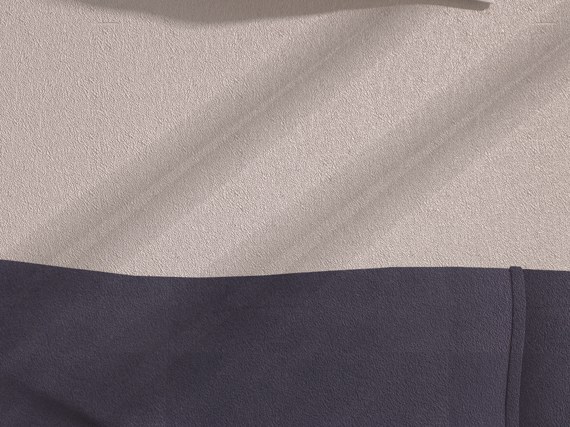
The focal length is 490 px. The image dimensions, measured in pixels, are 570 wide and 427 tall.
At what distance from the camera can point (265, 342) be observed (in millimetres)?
880

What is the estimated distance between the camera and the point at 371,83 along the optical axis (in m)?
0.90

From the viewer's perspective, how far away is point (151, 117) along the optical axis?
902 mm

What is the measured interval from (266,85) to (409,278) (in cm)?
44

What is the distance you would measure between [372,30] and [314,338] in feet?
1.86

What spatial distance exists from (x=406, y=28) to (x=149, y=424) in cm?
85

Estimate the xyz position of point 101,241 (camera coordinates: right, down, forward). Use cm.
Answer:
(-34, 5, 90)

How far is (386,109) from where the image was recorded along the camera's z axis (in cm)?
90

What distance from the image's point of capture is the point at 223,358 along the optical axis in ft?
2.88

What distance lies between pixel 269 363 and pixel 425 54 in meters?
0.63

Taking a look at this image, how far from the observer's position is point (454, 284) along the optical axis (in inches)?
35.1

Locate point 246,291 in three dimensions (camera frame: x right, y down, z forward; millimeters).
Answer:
(-69, 141, 894)

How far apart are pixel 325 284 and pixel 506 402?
0.38 meters

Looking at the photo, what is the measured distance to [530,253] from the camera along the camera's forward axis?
90 cm

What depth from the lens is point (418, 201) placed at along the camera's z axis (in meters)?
0.90

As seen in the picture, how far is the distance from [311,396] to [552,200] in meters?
0.56

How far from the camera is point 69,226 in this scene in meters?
0.90

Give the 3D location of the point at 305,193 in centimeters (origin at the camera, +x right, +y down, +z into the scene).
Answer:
(4, -4, 90)
